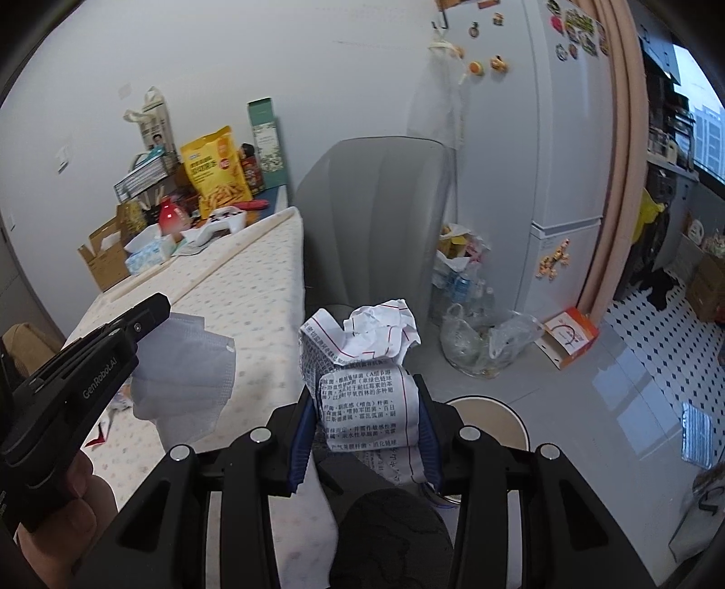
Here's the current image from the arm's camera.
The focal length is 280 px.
The distance from the camera to pixel 564,432 is 77.5 cm.
The distance from the camera to pixel 211,245 is 60.3 cm.
The distance from the camera to pixel 505,412 is 52.1 cm.
The distance from the camera to pixel 193,174 is 71.5 cm.
The distance from the camera to pixel 552,110 is 48.1 cm.
The distance from the camera to pixel 485,123 is 76.8 cm.
The camera depth at pixel 354,210 is 66.1 cm.
